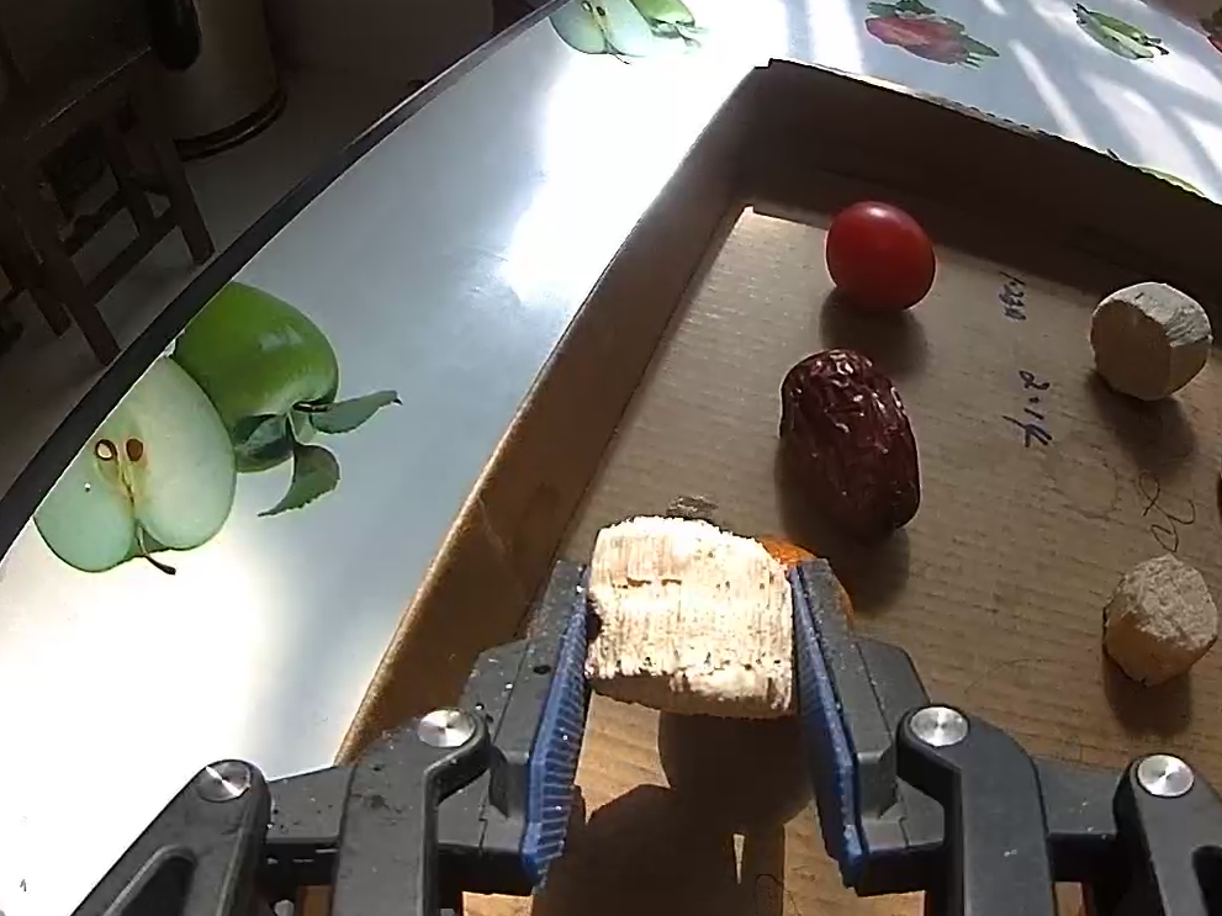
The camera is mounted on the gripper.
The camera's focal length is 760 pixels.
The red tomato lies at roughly 8 in from the camera.
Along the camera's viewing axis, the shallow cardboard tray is 9 in out.
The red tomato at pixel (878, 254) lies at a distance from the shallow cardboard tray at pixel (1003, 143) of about 3 in.
